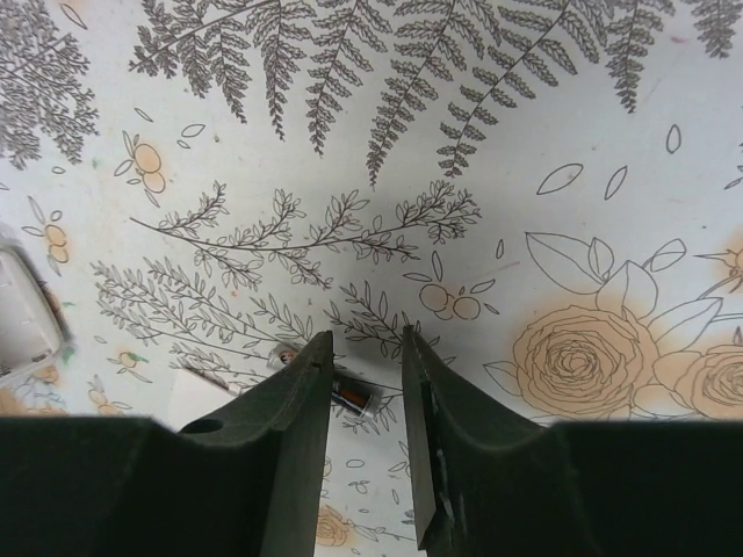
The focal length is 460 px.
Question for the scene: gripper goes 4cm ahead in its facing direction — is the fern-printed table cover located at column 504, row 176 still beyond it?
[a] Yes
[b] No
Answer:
[b] No
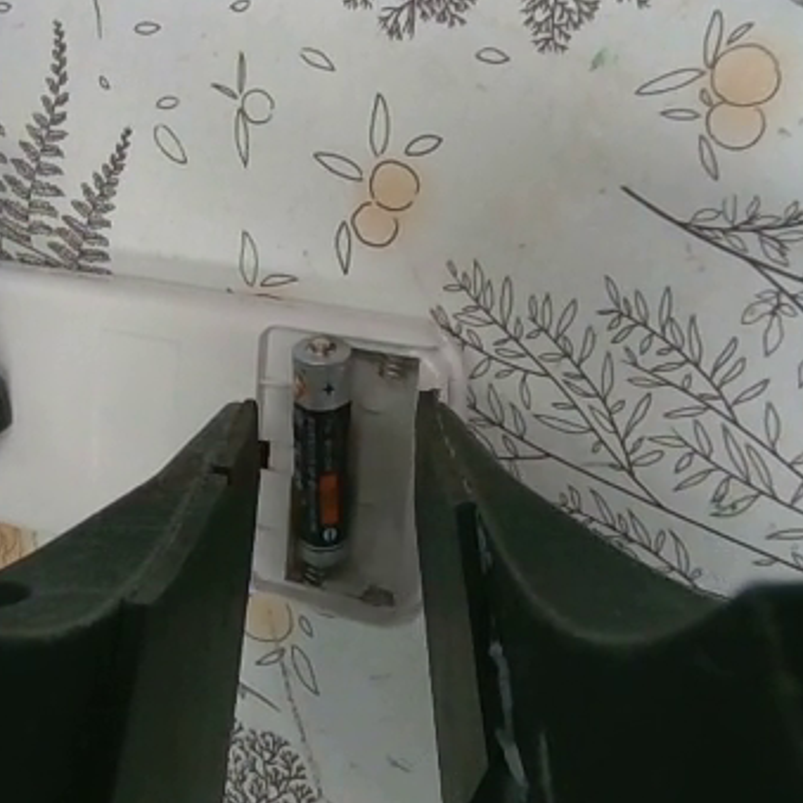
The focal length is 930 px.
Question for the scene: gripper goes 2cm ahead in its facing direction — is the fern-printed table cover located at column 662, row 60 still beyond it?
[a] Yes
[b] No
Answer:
[a] Yes
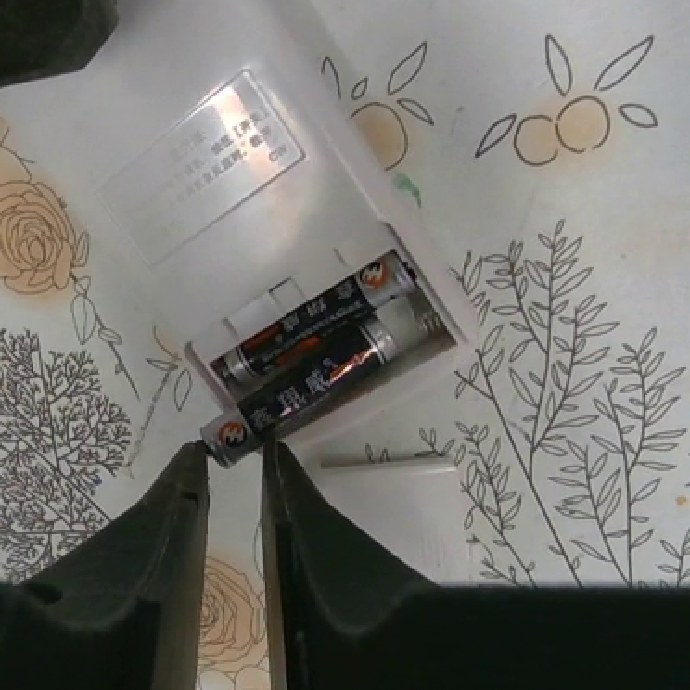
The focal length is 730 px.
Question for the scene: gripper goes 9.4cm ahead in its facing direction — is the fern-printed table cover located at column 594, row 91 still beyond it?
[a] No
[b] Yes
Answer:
[a] No
